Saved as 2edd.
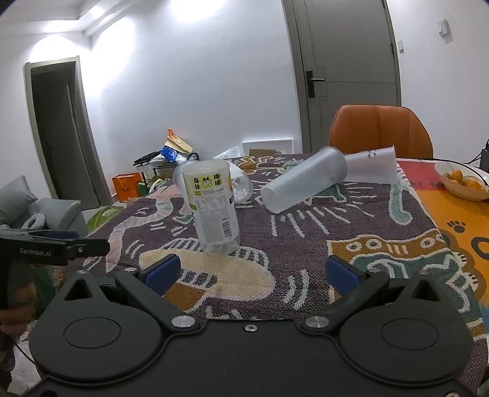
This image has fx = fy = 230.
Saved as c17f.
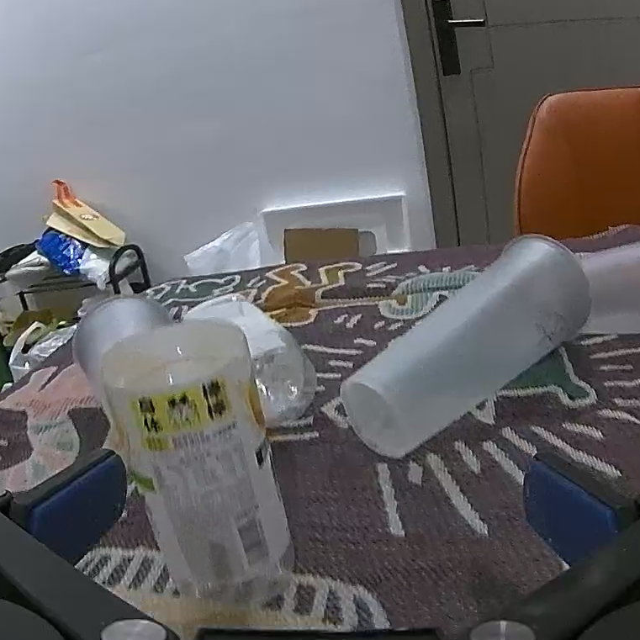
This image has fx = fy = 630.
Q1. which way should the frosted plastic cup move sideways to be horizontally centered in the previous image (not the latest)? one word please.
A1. Left.

